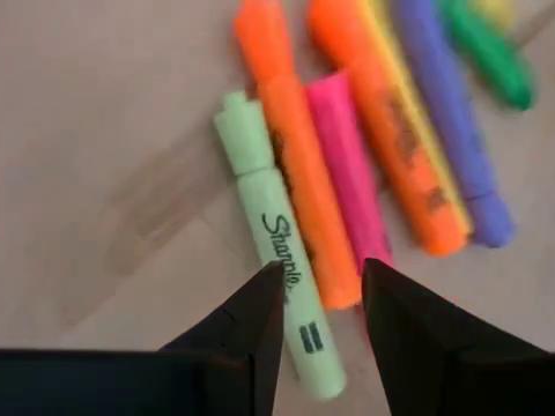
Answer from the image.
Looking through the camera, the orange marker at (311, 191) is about 15 cm away.
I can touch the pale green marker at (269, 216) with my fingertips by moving 2 cm left, 0 cm up and 4 cm forward.
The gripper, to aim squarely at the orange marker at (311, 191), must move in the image up.
